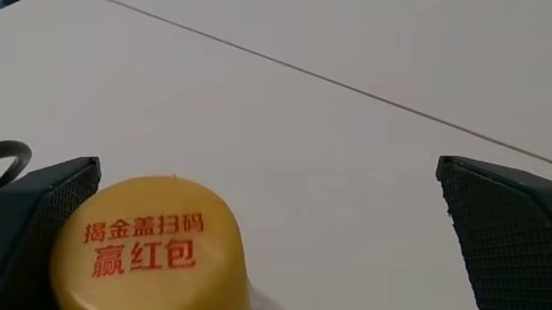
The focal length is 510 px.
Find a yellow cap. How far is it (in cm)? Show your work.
Pixel: (148, 272)
Opposite edges: (58, 302), (245, 271)
Apparent span = √((245 − 58)² + (302 − 271)²) = 190 px
Physical span ≈ 2.6 cm
Distance from the camera = focal length × physical span / apparent span = 510 × 2.6 / 190 = 7.0 cm
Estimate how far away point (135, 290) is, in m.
0.07
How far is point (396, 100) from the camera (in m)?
0.35
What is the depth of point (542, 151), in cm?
28.6
